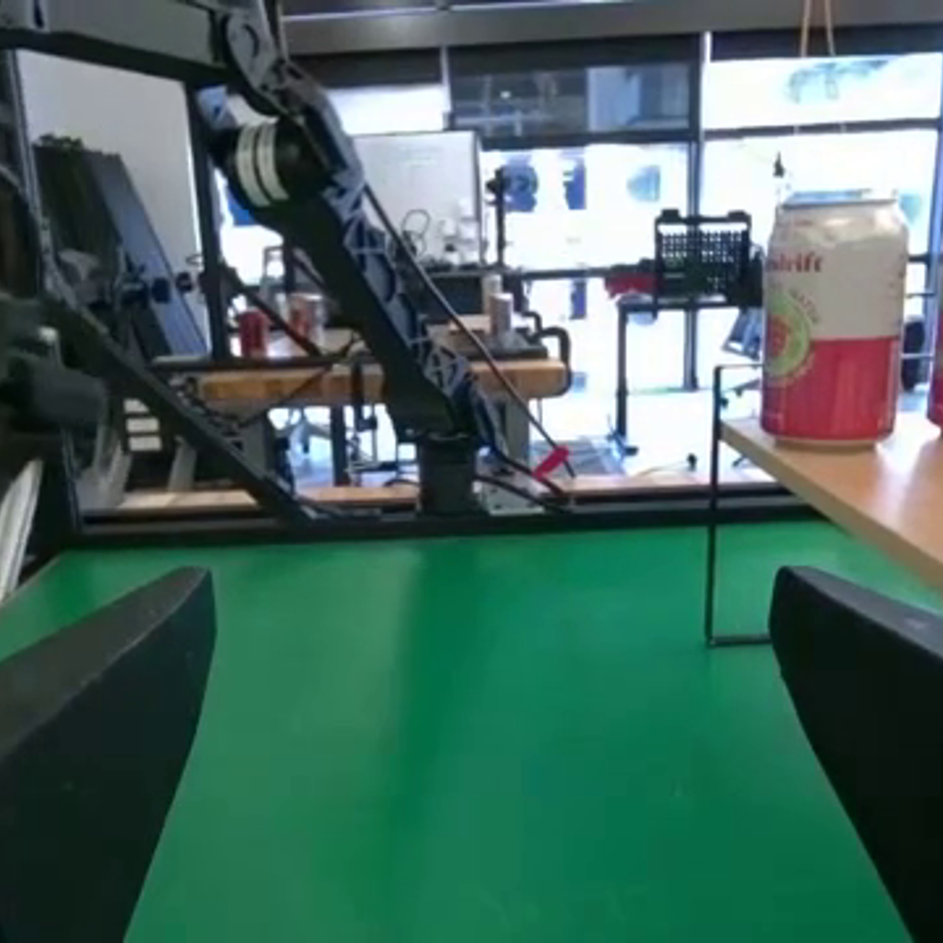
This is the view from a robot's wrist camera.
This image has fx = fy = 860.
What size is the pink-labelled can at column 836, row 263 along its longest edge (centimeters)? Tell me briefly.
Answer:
Looks like 12.1 cm.
